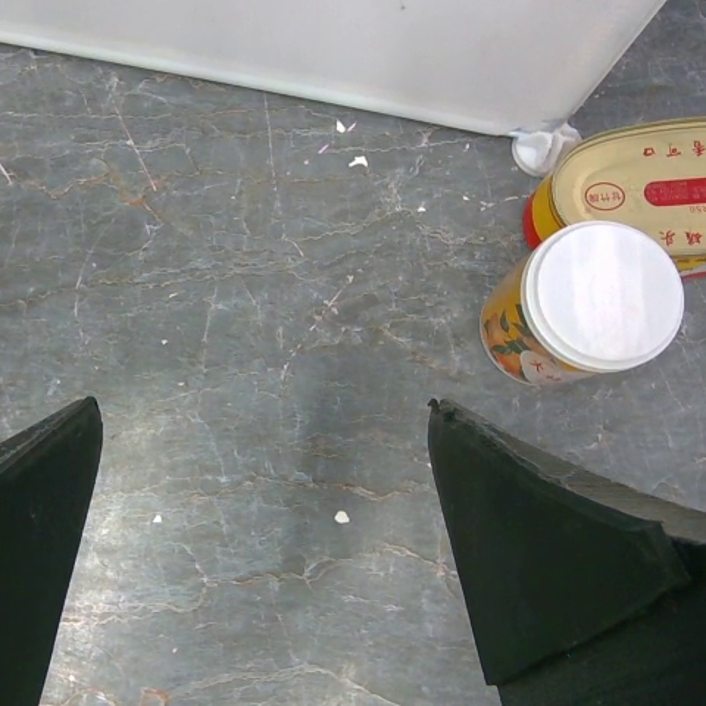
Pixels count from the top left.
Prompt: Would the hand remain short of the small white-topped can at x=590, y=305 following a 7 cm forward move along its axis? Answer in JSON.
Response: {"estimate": true}

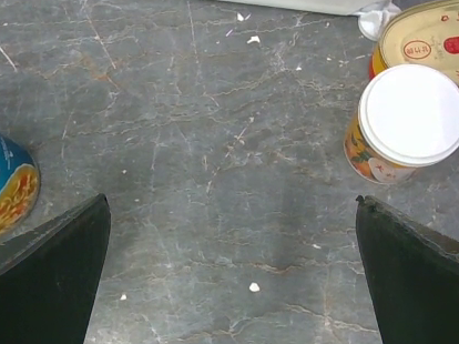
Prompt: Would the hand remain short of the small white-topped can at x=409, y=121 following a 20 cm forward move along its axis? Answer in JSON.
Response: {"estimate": false}

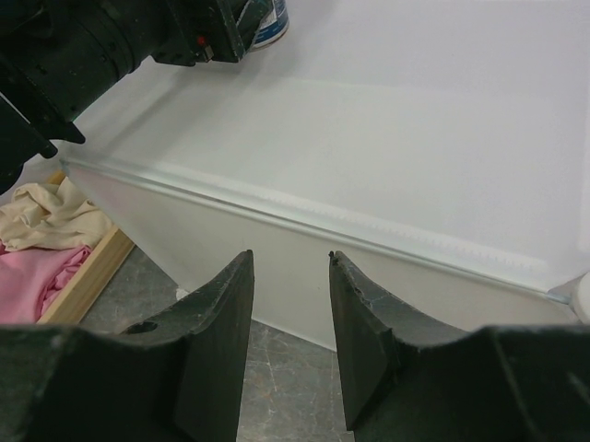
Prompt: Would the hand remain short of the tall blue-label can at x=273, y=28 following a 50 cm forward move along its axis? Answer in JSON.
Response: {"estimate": false}

